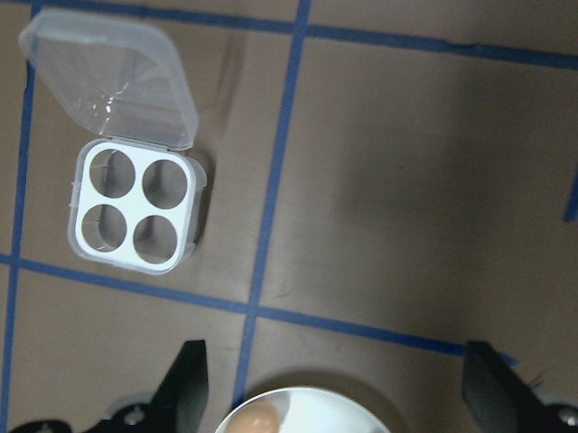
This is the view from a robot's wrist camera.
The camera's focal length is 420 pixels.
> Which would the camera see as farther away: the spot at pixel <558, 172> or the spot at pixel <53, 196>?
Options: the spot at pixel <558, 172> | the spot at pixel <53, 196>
the spot at pixel <53, 196>
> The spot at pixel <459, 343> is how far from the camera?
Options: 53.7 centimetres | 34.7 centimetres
34.7 centimetres
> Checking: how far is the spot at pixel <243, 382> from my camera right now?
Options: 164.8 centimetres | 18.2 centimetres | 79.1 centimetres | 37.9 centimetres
37.9 centimetres
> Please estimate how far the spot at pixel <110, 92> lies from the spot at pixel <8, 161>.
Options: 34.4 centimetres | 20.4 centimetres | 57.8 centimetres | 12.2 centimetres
12.2 centimetres
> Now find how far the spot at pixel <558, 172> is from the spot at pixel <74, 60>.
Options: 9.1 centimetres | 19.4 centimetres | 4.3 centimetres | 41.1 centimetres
41.1 centimetres
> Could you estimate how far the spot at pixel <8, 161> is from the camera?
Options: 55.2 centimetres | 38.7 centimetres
38.7 centimetres
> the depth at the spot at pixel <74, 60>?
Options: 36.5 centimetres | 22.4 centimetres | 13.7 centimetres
36.5 centimetres
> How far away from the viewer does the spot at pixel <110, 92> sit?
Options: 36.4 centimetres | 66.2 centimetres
36.4 centimetres
